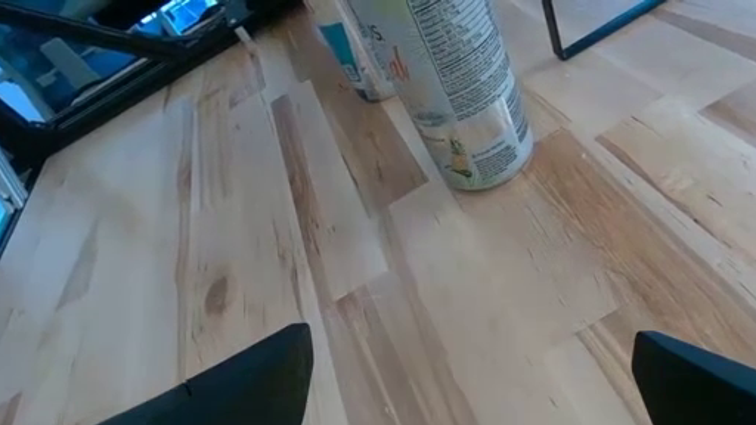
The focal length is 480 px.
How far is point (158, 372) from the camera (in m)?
0.28
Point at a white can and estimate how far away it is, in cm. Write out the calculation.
Location: (440, 53)
Endpoints: (404, 103), (504, 50)
Apparent size = √((504 − 404)² + (103 − 50)²) = 113 px
Actual size ≈ 5.3 cm
Depth = focal length × actual size ÷ apparent size = 480 × 5.3 ÷ 113 = 22.5 cm
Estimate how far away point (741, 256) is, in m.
0.19
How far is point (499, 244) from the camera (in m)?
0.24
